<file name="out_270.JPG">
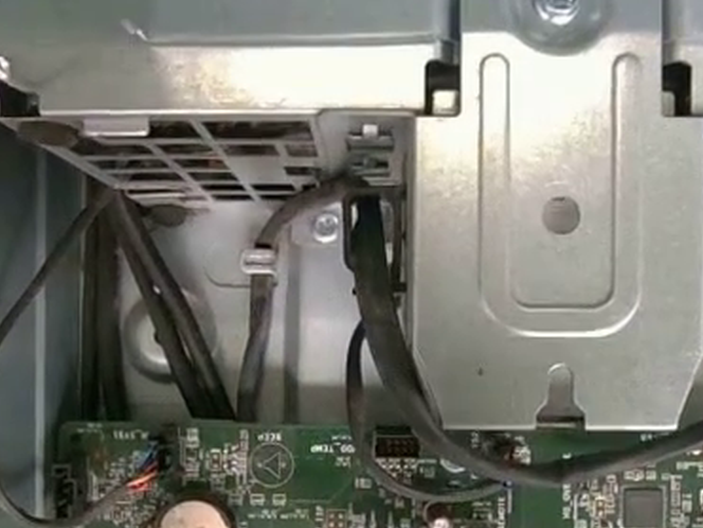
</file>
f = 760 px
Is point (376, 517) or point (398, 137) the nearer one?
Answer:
point (398, 137)
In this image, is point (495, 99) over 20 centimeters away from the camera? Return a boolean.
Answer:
False
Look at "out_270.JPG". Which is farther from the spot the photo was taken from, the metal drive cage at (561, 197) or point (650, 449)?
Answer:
point (650, 449)
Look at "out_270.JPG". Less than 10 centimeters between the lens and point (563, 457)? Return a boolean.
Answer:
False
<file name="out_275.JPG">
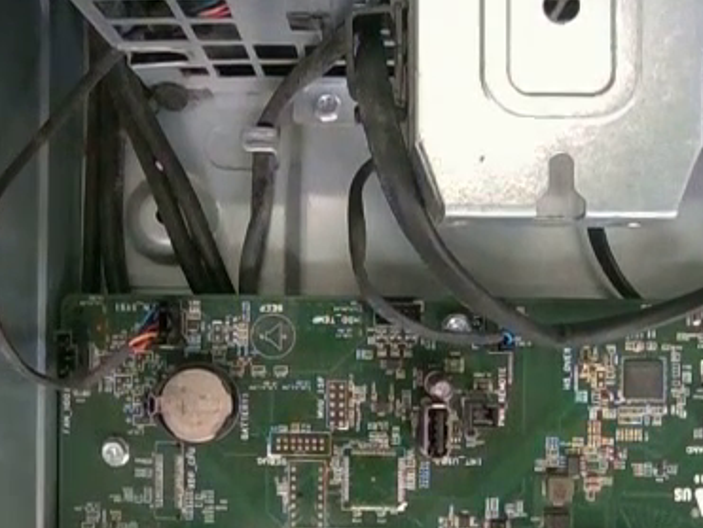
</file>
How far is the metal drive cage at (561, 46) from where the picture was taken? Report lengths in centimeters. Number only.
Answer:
12.9
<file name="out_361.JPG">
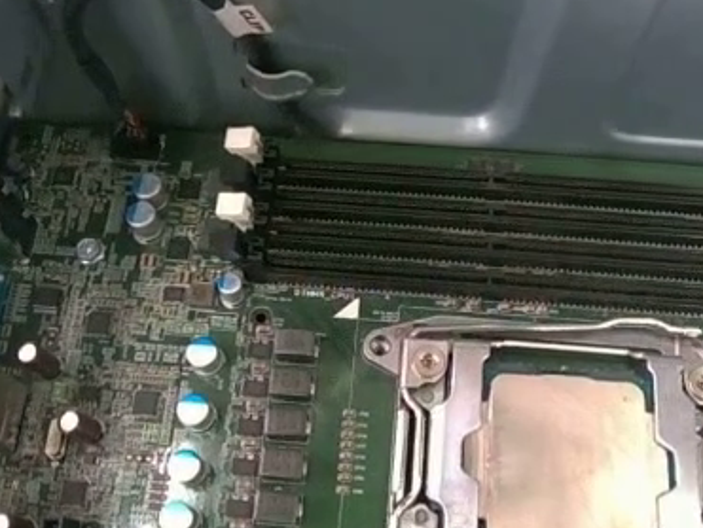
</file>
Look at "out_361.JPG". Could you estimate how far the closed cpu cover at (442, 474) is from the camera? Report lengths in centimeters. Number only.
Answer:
17.6
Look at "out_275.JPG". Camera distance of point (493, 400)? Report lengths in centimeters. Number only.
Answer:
20.3
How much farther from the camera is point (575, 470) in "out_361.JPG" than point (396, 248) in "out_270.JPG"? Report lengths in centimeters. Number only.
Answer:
2.9
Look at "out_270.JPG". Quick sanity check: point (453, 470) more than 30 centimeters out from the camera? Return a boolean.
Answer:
False
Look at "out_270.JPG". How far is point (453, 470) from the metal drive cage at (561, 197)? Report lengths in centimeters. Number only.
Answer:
10.1
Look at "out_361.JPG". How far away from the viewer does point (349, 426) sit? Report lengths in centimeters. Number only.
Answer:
18.6
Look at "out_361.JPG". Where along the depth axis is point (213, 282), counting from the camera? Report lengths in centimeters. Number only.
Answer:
20.2
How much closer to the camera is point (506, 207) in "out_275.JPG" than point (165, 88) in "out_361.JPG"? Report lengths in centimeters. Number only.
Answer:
8.3
